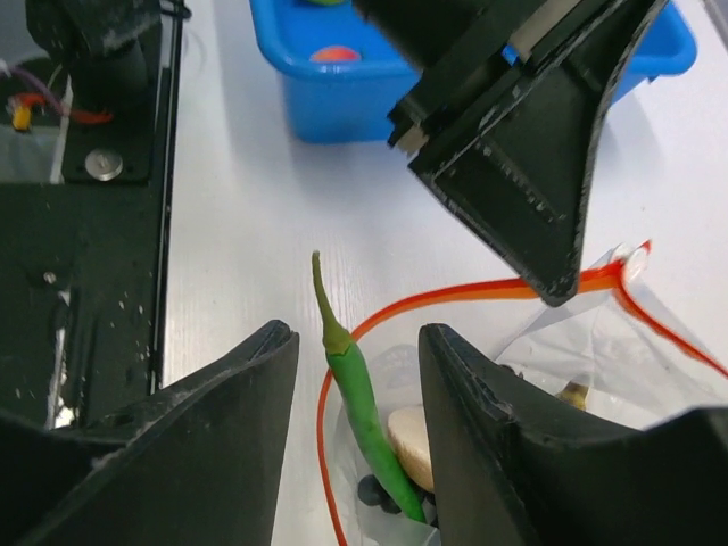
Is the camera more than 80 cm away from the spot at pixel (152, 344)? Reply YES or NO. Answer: NO.
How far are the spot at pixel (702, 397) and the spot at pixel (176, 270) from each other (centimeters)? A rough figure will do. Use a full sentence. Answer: The spot at pixel (176, 270) lies at a distance from the spot at pixel (702, 397) of about 47 cm.
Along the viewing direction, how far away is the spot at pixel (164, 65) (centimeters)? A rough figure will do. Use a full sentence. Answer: The spot at pixel (164, 65) sits 48 cm from the camera.
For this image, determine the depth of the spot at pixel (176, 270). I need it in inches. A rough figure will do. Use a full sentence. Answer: In this image, the depth of the spot at pixel (176, 270) is roughly 16 in.
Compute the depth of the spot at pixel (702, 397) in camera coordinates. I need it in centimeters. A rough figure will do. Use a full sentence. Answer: In camera coordinates, the spot at pixel (702, 397) has a depth of 43 cm.
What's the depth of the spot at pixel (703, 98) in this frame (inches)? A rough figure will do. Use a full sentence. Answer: Measured from the camera, the spot at pixel (703, 98) is 24 in away.
